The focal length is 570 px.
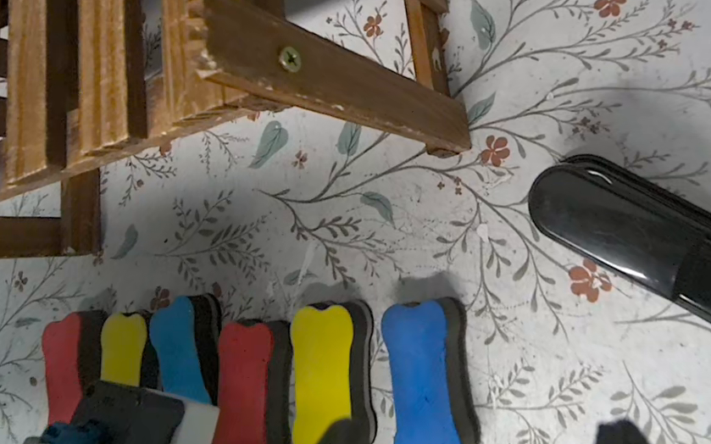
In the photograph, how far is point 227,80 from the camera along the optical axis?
0.543 feet

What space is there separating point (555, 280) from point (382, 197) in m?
0.106

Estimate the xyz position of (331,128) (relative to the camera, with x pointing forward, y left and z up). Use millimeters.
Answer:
(347, 12, 53)

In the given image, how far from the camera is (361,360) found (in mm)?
317

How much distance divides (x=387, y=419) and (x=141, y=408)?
0.118m

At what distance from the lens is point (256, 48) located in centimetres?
17.1

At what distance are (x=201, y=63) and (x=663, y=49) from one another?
0.663 ft

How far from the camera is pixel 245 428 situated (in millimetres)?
345

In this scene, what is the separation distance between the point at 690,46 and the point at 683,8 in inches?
0.69

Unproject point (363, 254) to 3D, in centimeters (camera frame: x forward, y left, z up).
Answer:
(33.2, -0.7, -1.5)

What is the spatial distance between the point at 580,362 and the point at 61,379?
33.1 cm

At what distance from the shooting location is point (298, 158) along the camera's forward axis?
0.360m

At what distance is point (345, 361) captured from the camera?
31.2 cm

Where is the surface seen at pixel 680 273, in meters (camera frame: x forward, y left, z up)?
(0.188, -0.115, -0.018)

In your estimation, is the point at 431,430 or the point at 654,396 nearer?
the point at 654,396

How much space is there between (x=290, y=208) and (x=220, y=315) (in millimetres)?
77

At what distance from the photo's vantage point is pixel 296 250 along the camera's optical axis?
1.174ft

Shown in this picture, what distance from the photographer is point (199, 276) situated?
0.400 meters

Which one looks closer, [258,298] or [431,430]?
[431,430]

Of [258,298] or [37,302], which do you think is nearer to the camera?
[258,298]

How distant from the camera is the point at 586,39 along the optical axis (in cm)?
25.9

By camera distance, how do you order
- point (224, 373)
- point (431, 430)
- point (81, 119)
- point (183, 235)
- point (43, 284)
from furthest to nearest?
point (43, 284) → point (183, 235) → point (224, 373) → point (431, 430) → point (81, 119)

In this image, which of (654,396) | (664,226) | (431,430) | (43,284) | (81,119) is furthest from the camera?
(43,284)
